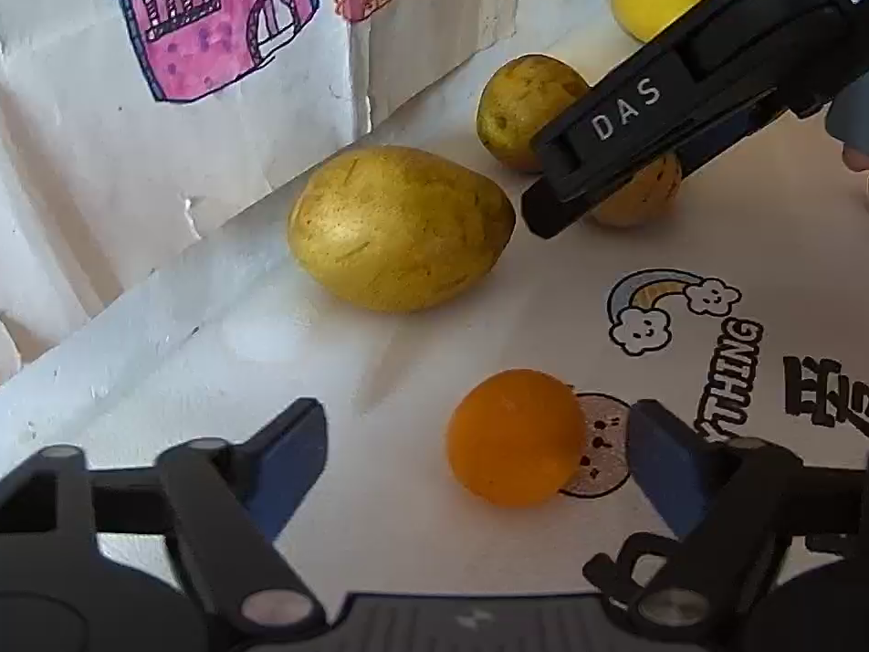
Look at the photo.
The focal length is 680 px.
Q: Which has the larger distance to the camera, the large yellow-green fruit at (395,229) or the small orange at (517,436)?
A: The large yellow-green fruit.
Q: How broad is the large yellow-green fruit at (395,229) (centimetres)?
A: 6.4 centimetres.
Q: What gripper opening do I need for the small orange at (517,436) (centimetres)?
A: 3.4 centimetres.
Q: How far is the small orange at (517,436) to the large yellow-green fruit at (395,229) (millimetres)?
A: 73 millimetres.
